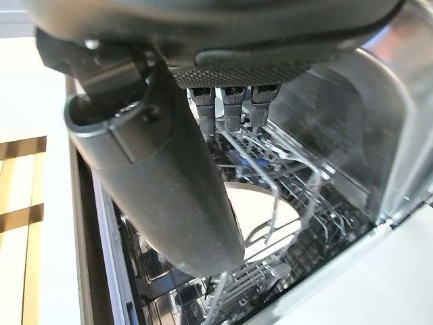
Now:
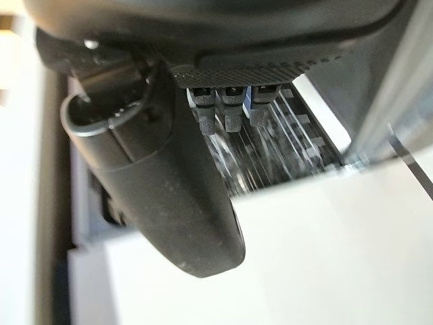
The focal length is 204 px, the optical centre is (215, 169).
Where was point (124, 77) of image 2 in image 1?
on the gripper
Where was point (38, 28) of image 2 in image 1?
on the gripper
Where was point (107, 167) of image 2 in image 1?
on the gripper
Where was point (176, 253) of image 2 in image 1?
on the gripper
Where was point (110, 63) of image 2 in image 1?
on the gripper
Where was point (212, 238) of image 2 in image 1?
on the gripper
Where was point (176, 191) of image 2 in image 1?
on the gripper
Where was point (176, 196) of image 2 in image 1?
on the gripper
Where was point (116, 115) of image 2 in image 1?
on the gripper
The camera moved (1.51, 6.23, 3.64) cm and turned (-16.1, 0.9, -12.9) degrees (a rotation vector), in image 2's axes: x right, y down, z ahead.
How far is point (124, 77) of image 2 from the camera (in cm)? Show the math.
Match in image 1: it moves with the camera, so can't triangulate
Estimated depth ~ 4.7 cm
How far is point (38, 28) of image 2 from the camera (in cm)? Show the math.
Match in image 1: it moves with the camera, so can't triangulate
Estimated depth ~ 4.3 cm
